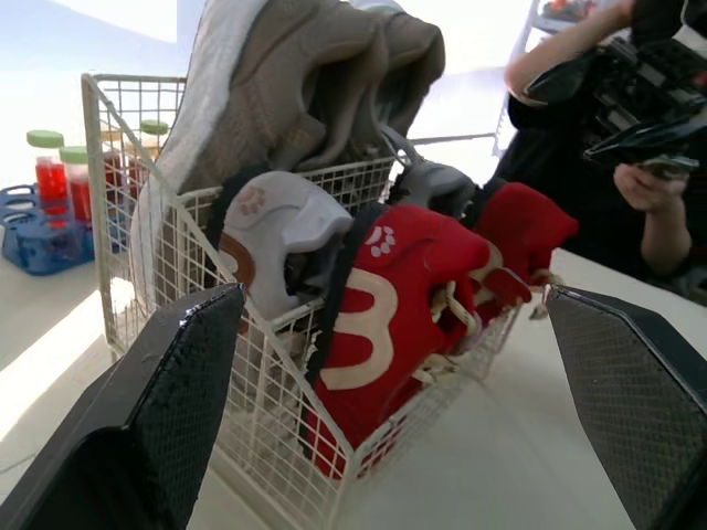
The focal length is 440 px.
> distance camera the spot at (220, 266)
21.2 cm
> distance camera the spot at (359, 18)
24.6 cm
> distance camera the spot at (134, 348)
6.7 cm
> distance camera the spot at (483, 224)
30.6 cm
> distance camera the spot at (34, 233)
43.1 cm
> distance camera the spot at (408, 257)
21.2 cm
